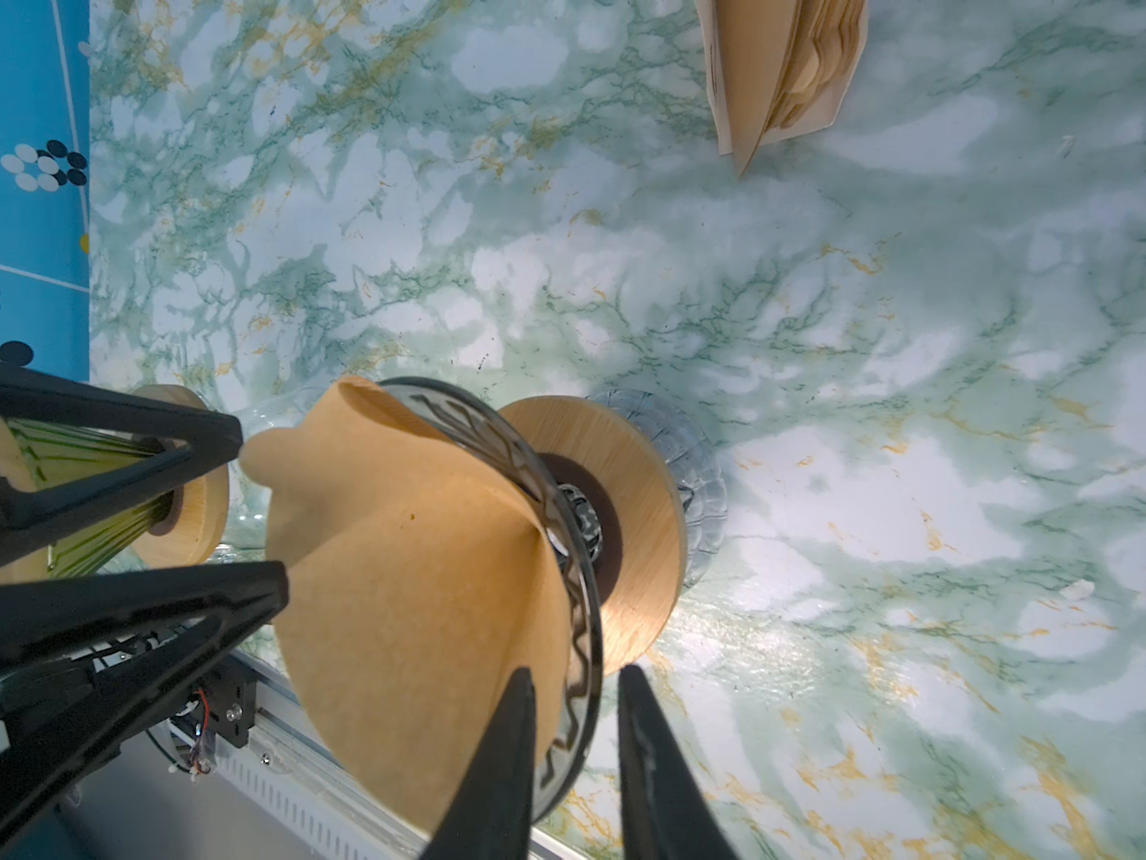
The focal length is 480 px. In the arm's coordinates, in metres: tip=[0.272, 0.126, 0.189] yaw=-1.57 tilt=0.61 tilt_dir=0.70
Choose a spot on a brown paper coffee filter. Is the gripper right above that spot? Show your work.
Brown paper coffee filter: at (408, 542)
Going straight down, the gripper lands at: (580, 677)
Gap right in the picture: about -0.071 m
Gap up in the picture: about 0.013 m
Picture right, in the arm's axes = (cos(yaw), sin(yaw)) = (cos(-1.57), sin(-1.57)) = (0.001, -1.000)
Picture up, in the arm's axes = (-sin(yaw), cos(yaw)) = (1.000, 0.001)
Move = gap right * picture right + gap up * picture up = -0.071 * (0.001, -1.000) + 0.013 * (1.000, 0.001) = (0.013, 0.071) m
Target = tip + move = (0.272, 0.126) + (0.013, 0.071) = (0.285, 0.197) m
Distance to move = sqrt(0.013^2 + 0.071^2) = 0.072 m
Lined up (within 0.02 m)? 0.072 >= 0.02, so no
